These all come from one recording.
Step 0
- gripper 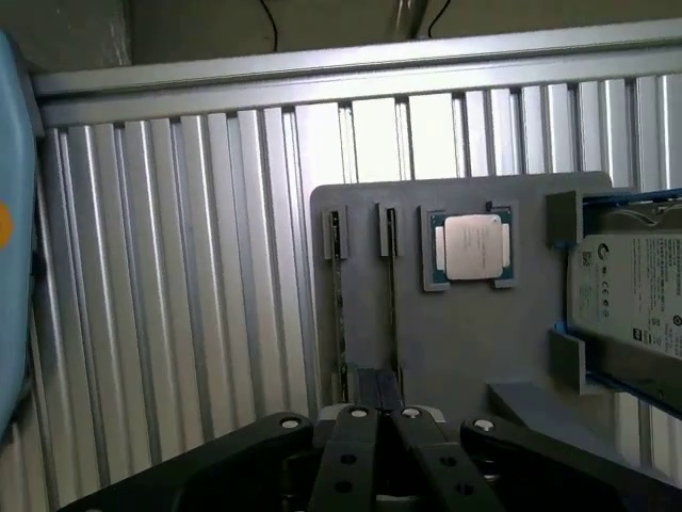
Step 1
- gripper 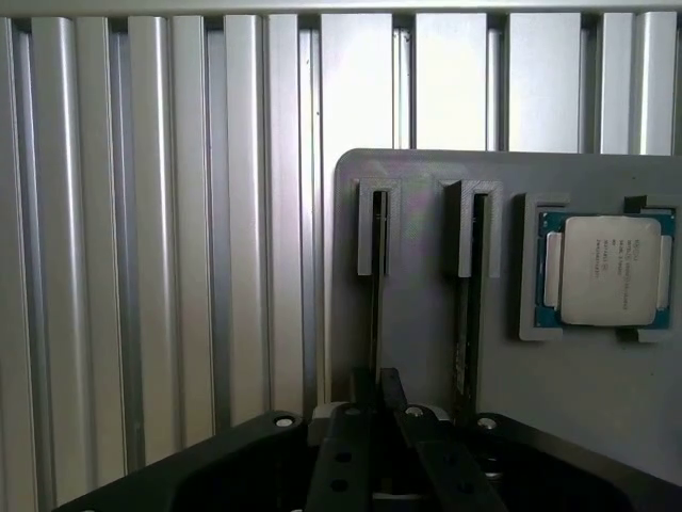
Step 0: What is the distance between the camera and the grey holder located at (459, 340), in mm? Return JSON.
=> {"answer_mm": 291}
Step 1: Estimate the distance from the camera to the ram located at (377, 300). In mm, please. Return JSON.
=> {"answer_mm": 169}
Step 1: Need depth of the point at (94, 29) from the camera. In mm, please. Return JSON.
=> {"answer_mm": 174}
